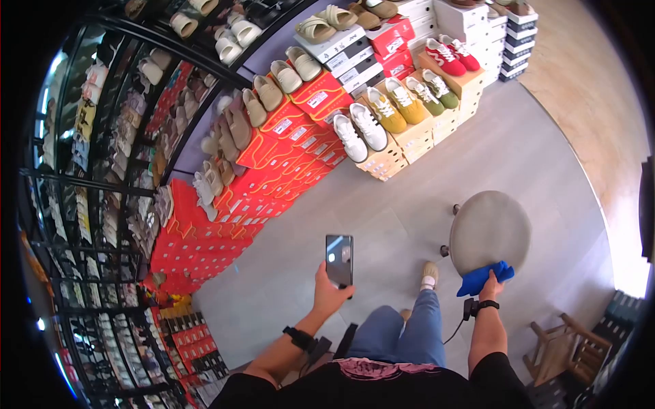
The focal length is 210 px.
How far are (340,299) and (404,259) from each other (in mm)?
738

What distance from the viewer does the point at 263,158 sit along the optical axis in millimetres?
920

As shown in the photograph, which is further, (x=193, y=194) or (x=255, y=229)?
(x=255, y=229)

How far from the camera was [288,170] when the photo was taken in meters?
1.134

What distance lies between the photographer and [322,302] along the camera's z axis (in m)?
0.437

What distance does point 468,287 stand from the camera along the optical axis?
53.8cm

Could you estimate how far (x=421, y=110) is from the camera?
705 millimetres

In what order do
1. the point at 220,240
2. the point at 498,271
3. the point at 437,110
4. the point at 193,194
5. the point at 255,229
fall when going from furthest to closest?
the point at 255,229
the point at 220,240
the point at 193,194
the point at 437,110
the point at 498,271

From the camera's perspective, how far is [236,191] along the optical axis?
1033 millimetres

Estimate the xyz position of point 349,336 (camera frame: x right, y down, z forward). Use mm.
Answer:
(40, 395, 570)

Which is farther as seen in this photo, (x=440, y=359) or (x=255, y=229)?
(x=255, y=229)

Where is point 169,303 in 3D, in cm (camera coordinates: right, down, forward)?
(-214.3, 120.6, 184.1)

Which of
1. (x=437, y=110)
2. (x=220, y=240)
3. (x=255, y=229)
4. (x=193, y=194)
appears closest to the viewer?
(x=437, y=110)

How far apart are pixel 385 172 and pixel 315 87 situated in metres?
0.586

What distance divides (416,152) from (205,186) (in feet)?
3.931

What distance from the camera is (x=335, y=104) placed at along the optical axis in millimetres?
784

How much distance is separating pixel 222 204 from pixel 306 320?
93.1 centimetres

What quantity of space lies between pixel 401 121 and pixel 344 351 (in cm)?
80.4

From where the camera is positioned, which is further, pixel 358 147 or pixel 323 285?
pixel 358 147

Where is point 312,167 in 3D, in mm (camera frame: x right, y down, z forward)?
(-144, -251, 1224)

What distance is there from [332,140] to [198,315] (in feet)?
8.094

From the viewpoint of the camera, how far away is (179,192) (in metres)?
1.003

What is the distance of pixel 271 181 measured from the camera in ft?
3.694
